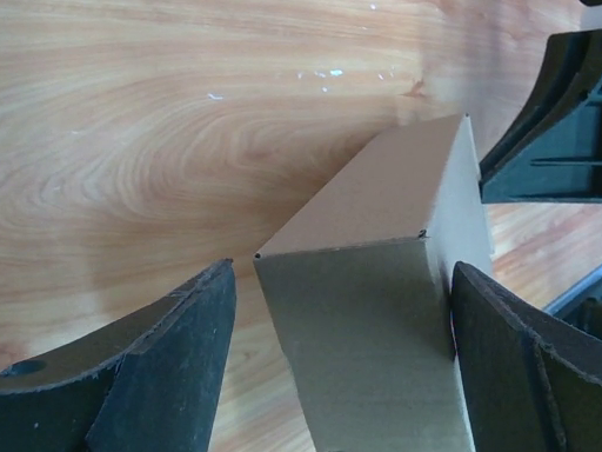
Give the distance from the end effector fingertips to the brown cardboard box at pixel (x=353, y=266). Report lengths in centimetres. 1.4 cm
